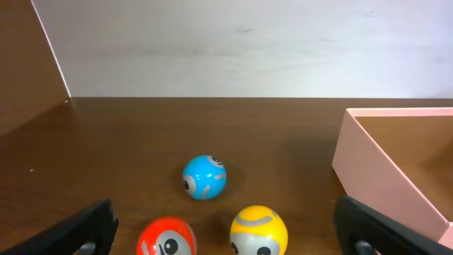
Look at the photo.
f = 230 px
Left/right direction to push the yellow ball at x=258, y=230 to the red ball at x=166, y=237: left.
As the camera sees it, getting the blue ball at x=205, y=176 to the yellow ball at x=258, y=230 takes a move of 6 centimeters right, 3 centimeters down and 8 centimeters back.
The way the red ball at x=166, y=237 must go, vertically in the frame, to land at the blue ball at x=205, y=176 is up.
